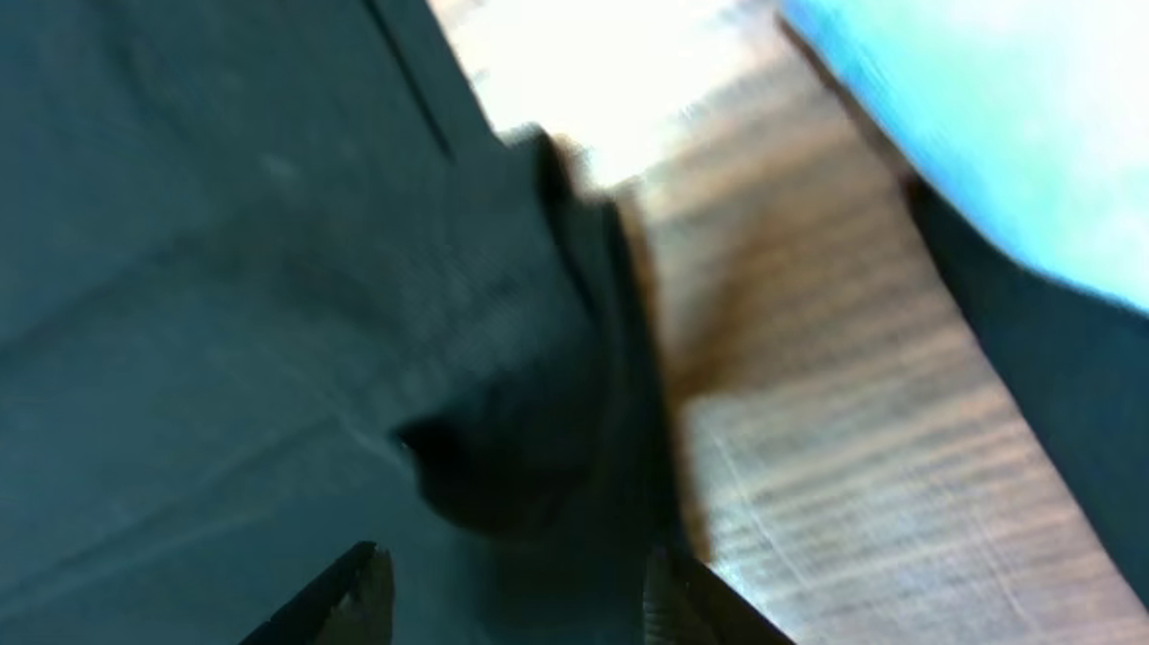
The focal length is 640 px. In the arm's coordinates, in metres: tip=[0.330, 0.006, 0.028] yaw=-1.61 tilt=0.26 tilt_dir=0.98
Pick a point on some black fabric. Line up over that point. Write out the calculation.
Black fabric: at (1063, 344)
Where the gripper would land: (560, 458)
Offset right in the image ≈ 0.080 m
Offset up in the image ≈ 0.033 m
Image right, in the arm's axes = (cos(yaw), sin(yaw)) = (cos(-1.61), sin(-1.61)) = (-0.039, -0.999)
Image up, in the arm's axes = (-sin(yaw), cos(yaw)) = (0.999, -0.039)
Move = offset right · image right + offset up · image up = 0.080 · (-0.039, -0.999) + 0.033 · (0.999, -0.039) = (0.030, -0.081) m
New position = tip + move = (0.330, 0.006) + (0.030, -0.081) = (0.360, -0.075) m
Distance to move = √(0.030² + (-0.081)²) = 0.086 m
Lined up already (within 0.02 m)? 0.086 ≥ 0.02, so no
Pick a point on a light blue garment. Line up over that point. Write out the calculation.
Light blue garment: at (999, 79)
Where the gripper would land: (560, 458)
Offset right in the image ≈ 0.061 m
Offset up in the image ≈ 0.071 m
Image right, in the arm's axes = (cos(yaw), sin(yaw)) = (cos(-1.61), sin(-1.61)) = (-0.039, -0.999)
Image up, in the arm's axes = (-sin(yaw), cos(yaw)) = (0.999, -0.039)
Move = offset right · image right + offset up · image up = 0.061 · (-0.039, -0.999) + 0.071 · (0.999, -0.039) = (0.069, -0.064) m
New position = tip + move = (0.330, 0.006) + (0.069, -0.064) = (0.399, -0.058) m
Distance to move = √(0.069² + (-0.064)²) = 0.094 m
Lined up already (within 0.02 m)? 0.094 ≥ 0.02, so no
